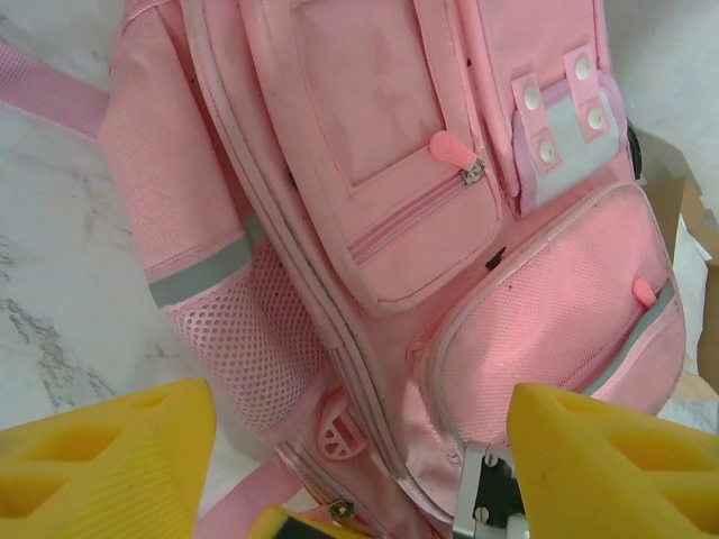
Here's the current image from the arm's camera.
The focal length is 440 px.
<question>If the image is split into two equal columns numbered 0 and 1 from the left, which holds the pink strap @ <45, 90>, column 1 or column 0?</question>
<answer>column 0</answer>
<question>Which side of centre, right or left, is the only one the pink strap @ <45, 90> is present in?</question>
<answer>left</answer>
